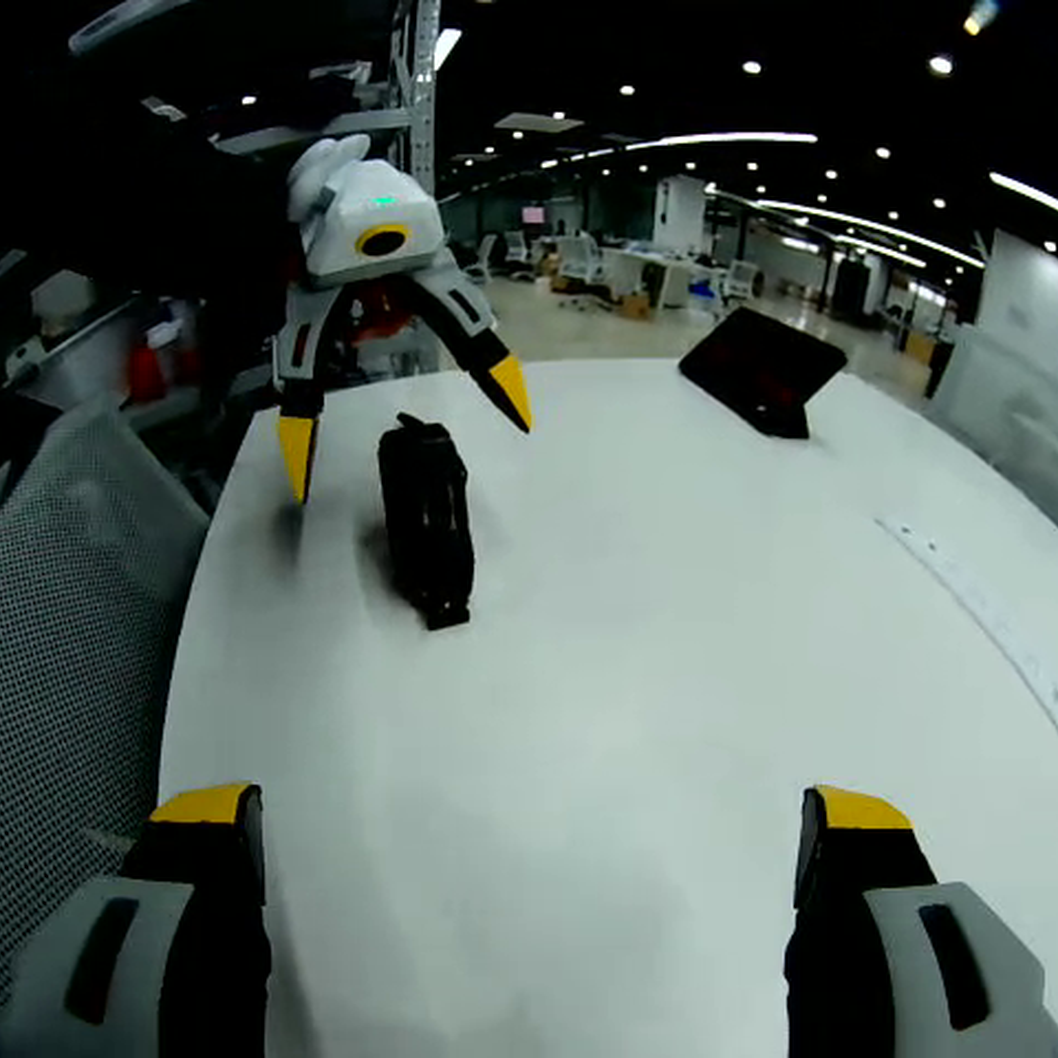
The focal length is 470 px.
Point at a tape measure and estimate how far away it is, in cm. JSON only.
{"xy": [426, 521], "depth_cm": 23.7}
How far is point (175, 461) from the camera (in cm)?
106.4
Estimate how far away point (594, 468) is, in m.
0.391
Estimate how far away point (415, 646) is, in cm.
24.4
